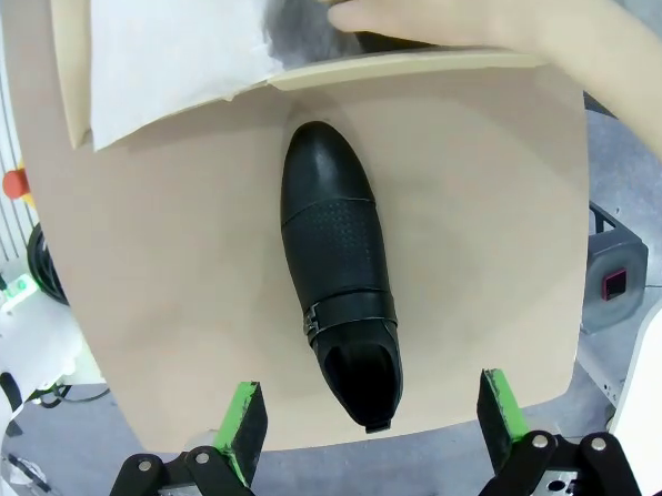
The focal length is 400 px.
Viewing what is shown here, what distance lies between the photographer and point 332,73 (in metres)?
0.232

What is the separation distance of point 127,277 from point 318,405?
25.2 cm

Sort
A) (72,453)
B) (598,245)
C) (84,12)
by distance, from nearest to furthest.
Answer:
(84,12), (598,245), (72,453)

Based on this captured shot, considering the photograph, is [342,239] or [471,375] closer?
[342,239]

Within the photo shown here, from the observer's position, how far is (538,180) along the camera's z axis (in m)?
0.335

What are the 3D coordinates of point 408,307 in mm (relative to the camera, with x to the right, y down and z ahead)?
(75, 58, 385)

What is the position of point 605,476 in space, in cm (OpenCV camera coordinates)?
(6.3, 5.2, 6.7)

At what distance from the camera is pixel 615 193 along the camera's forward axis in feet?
3.941

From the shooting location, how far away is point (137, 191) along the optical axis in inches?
14.31

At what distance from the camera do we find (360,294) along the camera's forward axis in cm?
30.0

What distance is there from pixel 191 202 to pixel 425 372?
0.964 feet

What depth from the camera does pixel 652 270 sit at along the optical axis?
1285 mm

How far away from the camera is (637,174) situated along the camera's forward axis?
1.168 m

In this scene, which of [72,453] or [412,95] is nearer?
[412,95]

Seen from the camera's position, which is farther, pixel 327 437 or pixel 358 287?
pixel 327 437

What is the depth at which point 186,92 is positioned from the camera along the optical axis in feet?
0.747

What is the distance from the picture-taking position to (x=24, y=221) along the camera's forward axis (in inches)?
19.35

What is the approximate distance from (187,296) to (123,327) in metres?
0.099

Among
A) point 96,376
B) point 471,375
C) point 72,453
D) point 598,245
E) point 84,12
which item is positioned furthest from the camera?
point 72,453

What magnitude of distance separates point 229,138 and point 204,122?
0.089ft

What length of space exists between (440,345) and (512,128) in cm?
22.4

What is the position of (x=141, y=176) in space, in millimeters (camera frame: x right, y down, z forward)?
(-182, -69, 358)

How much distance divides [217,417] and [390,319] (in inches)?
11.00
